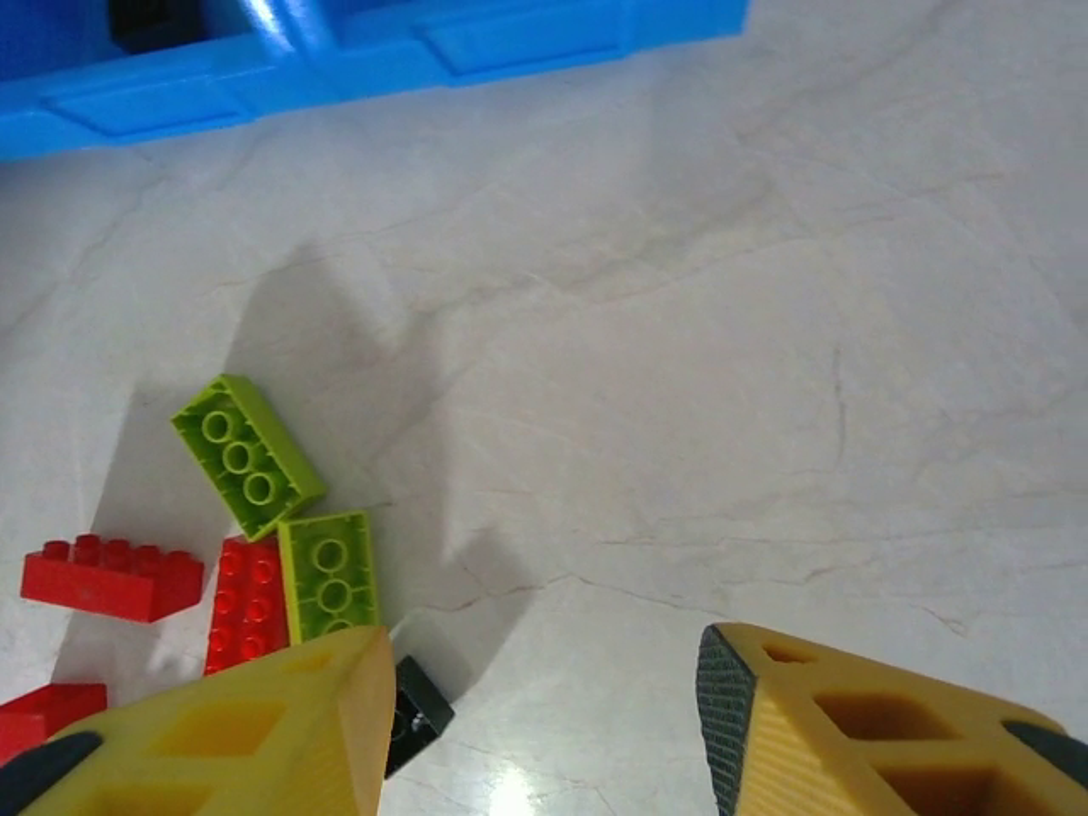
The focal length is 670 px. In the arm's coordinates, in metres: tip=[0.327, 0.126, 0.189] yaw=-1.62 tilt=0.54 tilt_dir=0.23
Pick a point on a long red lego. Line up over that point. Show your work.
Long red lego: at (36, 714)
Going straight down, the gripper lands at: (617, 522)
Offset right in the image ~ -0.244 m
Offset up in the image ~ -0.080 m
Image right, in the arm's axes = (cos(yaw), sin(yaw)) = (cos(-1.62), sin(-1.62)) = (-0.049, -0.999)
Image up, in the arm's axes = (-sin(yaw), cos(yaw)) = (0.999, -0.049)
Move = offset right * image right + offset up * image up = -0.244 * (-0.049, -0.999) + (-0.080) * (0.999, -0.049) = (-0.068, 0.248) m
Target = tip + move = (0.327, 0.126) + (-0.068, 0.248) = (0.259, 0.374) m
Distance to move = sqrt((-0.068)**2 + 0.248**2) = 0.257 m
Lined up to begin with (within 0.02 m)? 0.257 >= 0.02, so no
